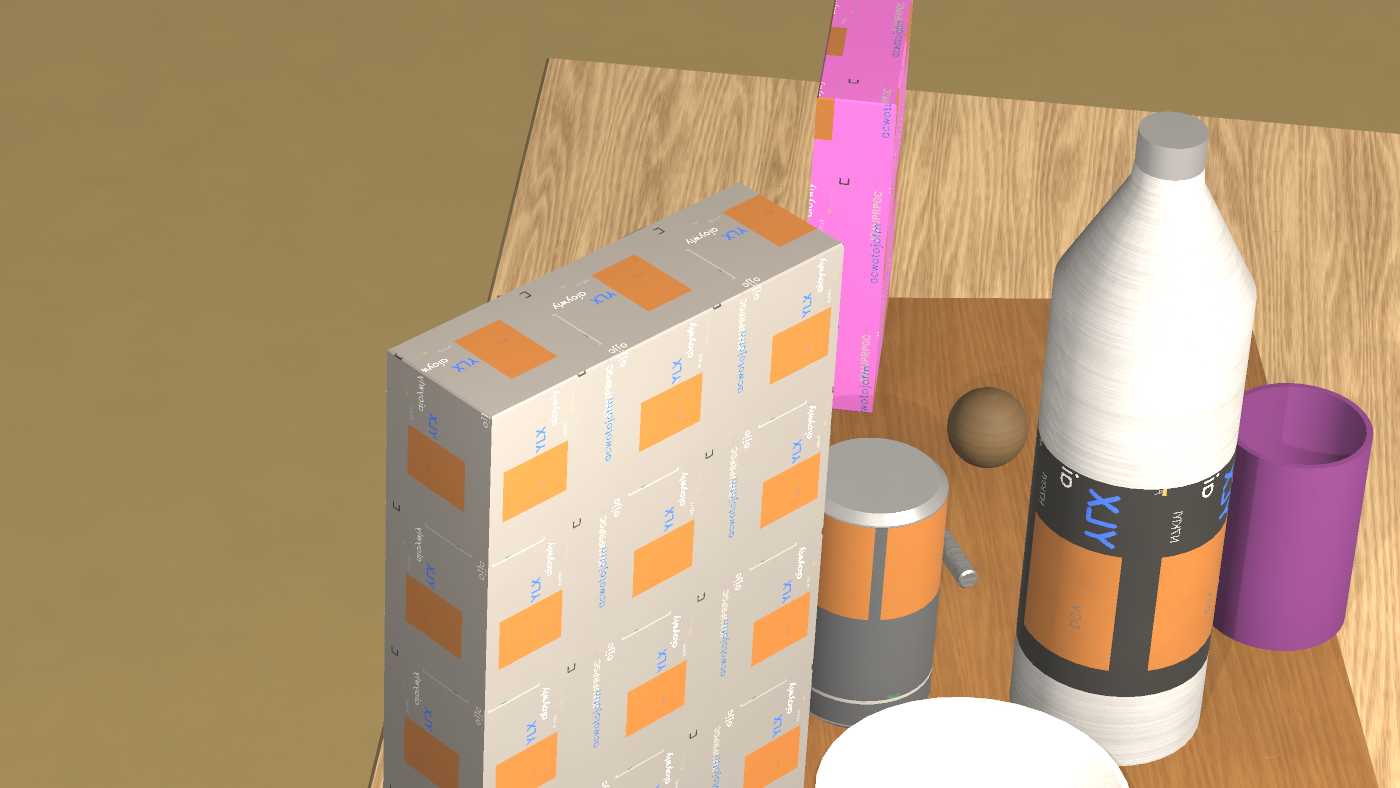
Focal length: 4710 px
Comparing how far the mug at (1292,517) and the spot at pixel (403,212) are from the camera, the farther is the spot at pixel (403,212).
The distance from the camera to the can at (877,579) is 2.1 metres.
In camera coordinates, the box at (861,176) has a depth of 2.3 metres.
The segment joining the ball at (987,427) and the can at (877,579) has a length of 0.2 metres.
